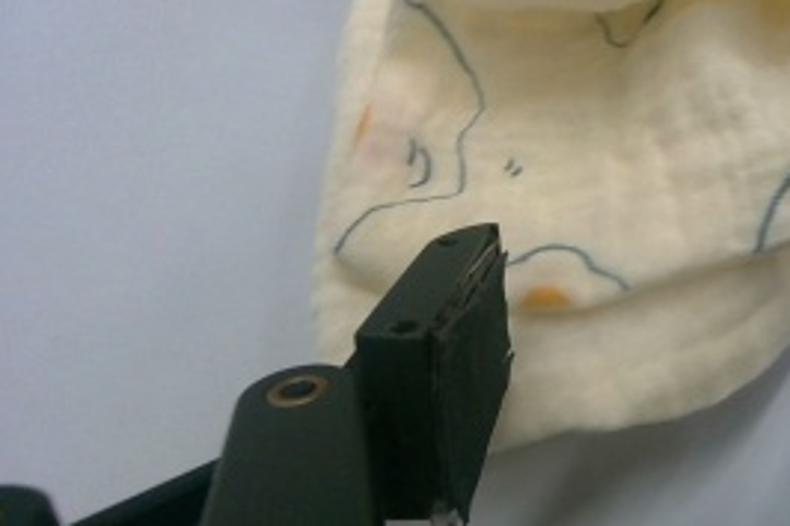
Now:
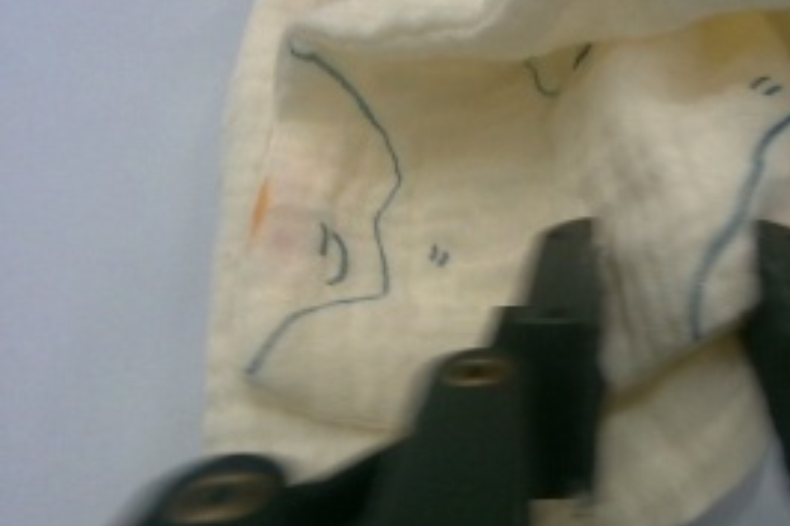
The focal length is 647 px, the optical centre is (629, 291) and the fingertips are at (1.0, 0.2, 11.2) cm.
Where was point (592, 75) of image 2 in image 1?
[667, 26]
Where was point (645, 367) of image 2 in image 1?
[699, 264]
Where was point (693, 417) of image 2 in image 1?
[729, 313]
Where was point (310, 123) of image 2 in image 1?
[411, 63]
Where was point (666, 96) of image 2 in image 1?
[737, 48]
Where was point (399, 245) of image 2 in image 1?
[478, 157]
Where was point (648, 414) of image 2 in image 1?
[688, 308]
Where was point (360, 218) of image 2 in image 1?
[446, 136]
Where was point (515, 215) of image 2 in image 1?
[585, 140]
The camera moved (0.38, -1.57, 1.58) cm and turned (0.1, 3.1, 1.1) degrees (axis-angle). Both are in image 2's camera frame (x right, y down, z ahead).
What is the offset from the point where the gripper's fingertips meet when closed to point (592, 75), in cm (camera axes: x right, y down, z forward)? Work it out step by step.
In image 1: (667, 26)
Lens distortion: small
Without the rotation = (667, 26) rotated by (-0.1, -3.1, -1.1) degrees = (627, 27)
Parallax in y = 27 - 75 = -48 px
Pixels from centre = 27 - 291 = -264 px
Depth = (focal length * move down - pixels from centre * move ahead) / parallax = (647 * (-1.57) - (-264) * 1.58) / (-48) = (-1015.79 - (-417.12)) / (-48) = -598.67 / (-48) = 12.5 cm
Right of the camera = (x - centre x) * depth / focal length = (592 - 629) * 12.5 / 647 = -0.7 cm
Down from the camera = (y - centre y) * depth / focal length = (75 - 291) * 12.5 / 647 = -4.2 cm
Offset = (right, down, depth) - fingertips = (-0.7, -4.2, 12.5) - (1.0, 0.2, 11.2) = (-1.7, -4.4, 1.3) cm
Between the fingers? no
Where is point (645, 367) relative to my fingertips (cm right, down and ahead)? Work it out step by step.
In image 1: (699, 264)
Lens distortion: small
Without the rotation = (699, 264) rotated by (-0.1, -3.1, -1.1) degrees = (663, 264)
Parallax in y = 264 - 367 = -103 px
Pixels from centre = 264 - 291 = -27 px
Depth = (focal length * move down - pixels from centre * move ahead) / parallax = (647 * (-1.57) - (-27) * 1.58) / (-103) = (-1015.79 - (-42.66)) / (-103) = -973.13 / (-103) = 9.4 cm
Right of the camera = (x - centre x) * depth / focal length = (645 - 629) * 9.4 / 647 = 0.2 cm
Down from the camera = (y - centre y) * depth / focal length = (367 - 291) * 9.4 / 647 = 1.1 cm
Offset = (right, down, depth) - fingertips = (0.2, 1.1, 9.4) - (1.0, 0.2, 11.2) = (-0.8, 0.9, -1.8) cm
Between the fingers? yes
